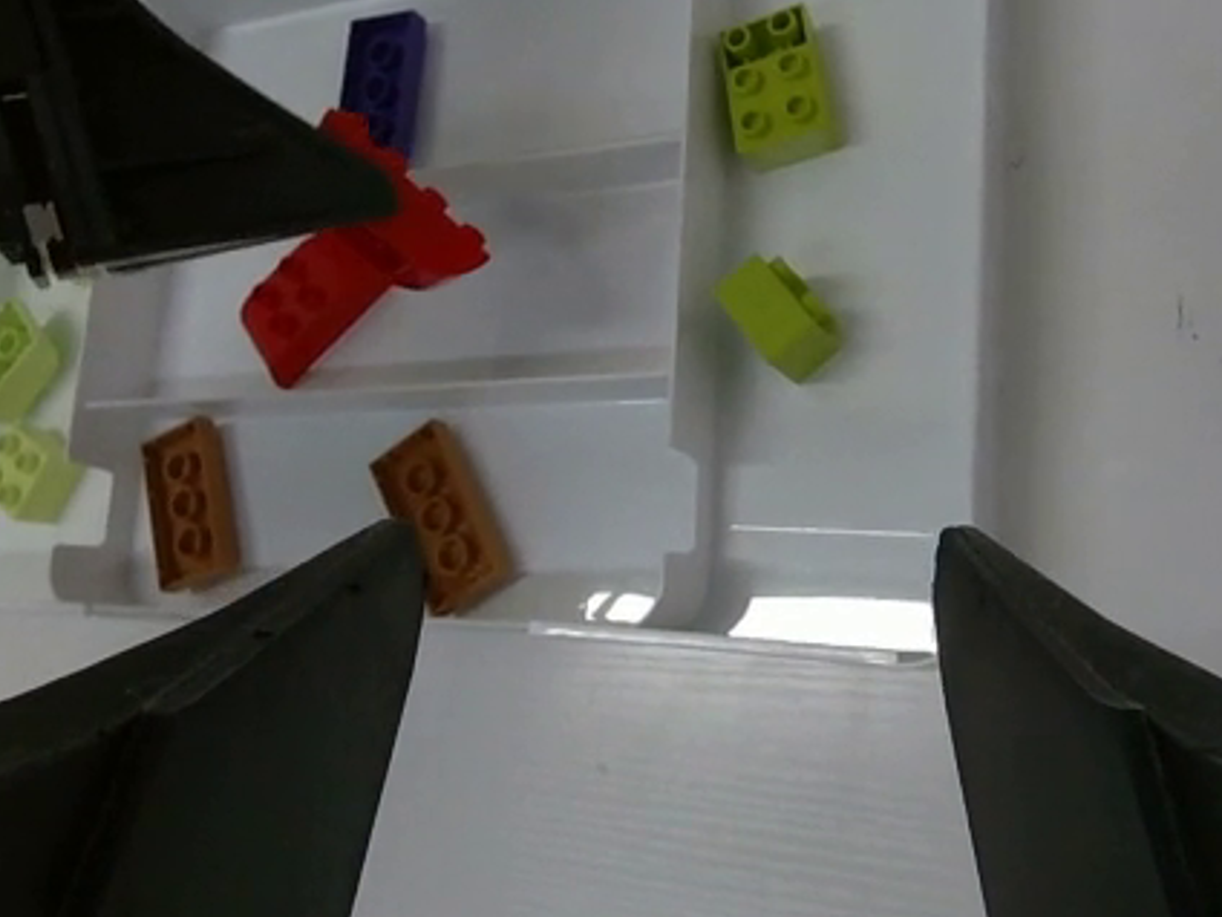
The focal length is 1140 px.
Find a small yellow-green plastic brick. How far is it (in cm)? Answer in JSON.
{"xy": [791, 327], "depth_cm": 34.5}
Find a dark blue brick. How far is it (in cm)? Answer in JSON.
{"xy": [381, 87], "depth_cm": 45.7}
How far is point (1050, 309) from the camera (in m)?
0.348
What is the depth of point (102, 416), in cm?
45.6
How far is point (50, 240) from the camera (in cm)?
28.1
